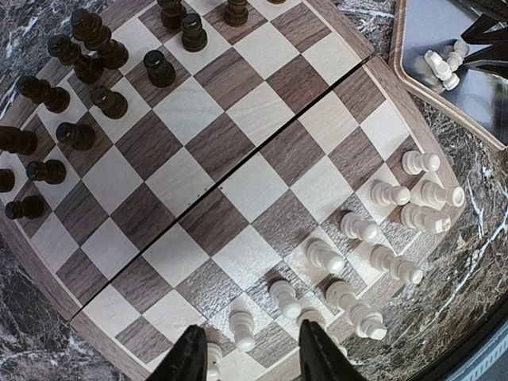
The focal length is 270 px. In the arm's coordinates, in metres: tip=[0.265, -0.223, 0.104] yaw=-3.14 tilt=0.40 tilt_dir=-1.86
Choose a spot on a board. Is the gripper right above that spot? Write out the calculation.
Board: pixel (210, 166)
Spot straight below the gripper: (239, 278)
Error right in the image ≈ -0.015 m
Error up in the image ≈ 0.067 m
Image right, in the arm's axes = (cos(yaw), sin(yaw)) = (cos(-3.14), sin(-3.14)) = (-1.000, -0.002)
Image up, in the arm's axes = (-sin(yaw), cos(yaw)) = (0.002, -1.000)
Move = error right · image right + error up · image up = -0.015 · (-1.000, -0.002) + 0.067 · (0.002, -1.000) = (0.015, -0.067) m
Goal = tip + move = (0.265, -0.223) + (0.015, -0.067) = (0.280, -0.290) m
Length of the move = √(0.015² + (-0.067)²) = 0.069 m
Lined up (within 0.02 m)? 0.069 ≥ 0.02, so no
